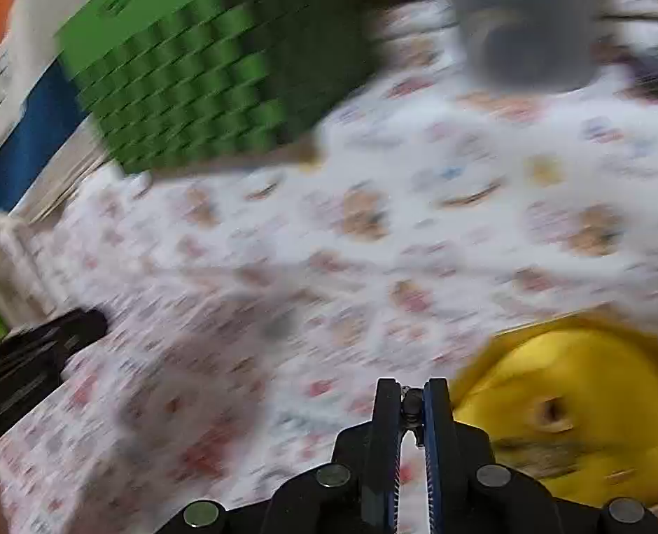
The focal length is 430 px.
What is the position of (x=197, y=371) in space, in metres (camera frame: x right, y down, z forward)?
(-0.101, 0.077, 0.308)

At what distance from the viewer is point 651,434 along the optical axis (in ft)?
0.45

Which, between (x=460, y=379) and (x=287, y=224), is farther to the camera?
(x=287, y=224)

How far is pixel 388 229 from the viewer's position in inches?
9.93

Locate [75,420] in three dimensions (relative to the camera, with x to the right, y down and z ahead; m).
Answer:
(-0.232, 0.130, 0.316)

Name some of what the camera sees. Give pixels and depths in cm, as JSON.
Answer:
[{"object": "yellow-lined box", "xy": [586, 418], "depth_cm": 16.8}]

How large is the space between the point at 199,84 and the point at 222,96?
17mm

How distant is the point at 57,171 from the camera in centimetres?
37.7

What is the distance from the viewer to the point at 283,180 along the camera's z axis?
26.5 cm

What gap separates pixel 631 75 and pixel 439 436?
0.21 m

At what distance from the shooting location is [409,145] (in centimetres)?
21.5

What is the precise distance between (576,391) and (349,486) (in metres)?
0.16

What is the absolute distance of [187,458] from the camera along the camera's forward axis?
0.826 ft

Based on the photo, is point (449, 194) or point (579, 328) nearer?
point (579, 328)

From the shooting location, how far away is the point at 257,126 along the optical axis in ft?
0.72

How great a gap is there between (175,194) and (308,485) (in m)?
0.29

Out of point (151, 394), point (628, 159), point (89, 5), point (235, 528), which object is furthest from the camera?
point (151, 394)

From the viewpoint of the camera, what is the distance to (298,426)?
9.72 inches
